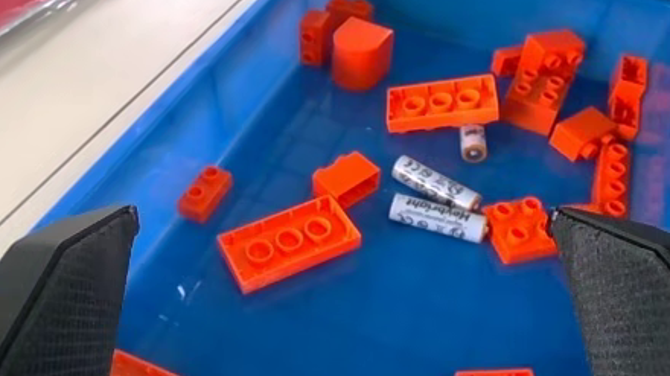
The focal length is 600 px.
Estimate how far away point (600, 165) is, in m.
0.299
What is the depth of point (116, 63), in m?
0.401
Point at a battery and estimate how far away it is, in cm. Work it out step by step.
Pixel: (408, 171)
Edge pixels: (394, 164), (475, 207)
Size in the image = √((475 - 394)² + (207 - 164)²) = 92 px
Actual size ≈ 4.5 cm
Depth = focal length × actual size / size in the image = 600 × 4.5 / 92 = 29.3 cm
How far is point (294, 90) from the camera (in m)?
0.361
